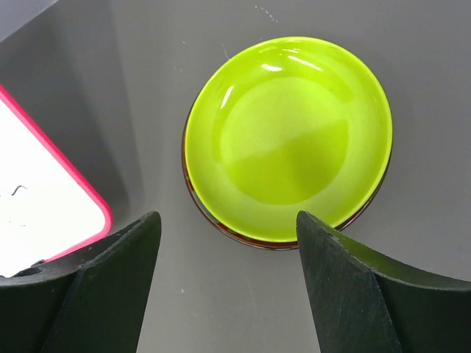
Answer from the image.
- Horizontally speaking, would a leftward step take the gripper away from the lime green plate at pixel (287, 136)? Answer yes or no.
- Yes.
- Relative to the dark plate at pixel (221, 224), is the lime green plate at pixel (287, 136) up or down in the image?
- Up.
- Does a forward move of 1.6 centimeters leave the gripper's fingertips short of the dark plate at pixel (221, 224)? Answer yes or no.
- Yes.
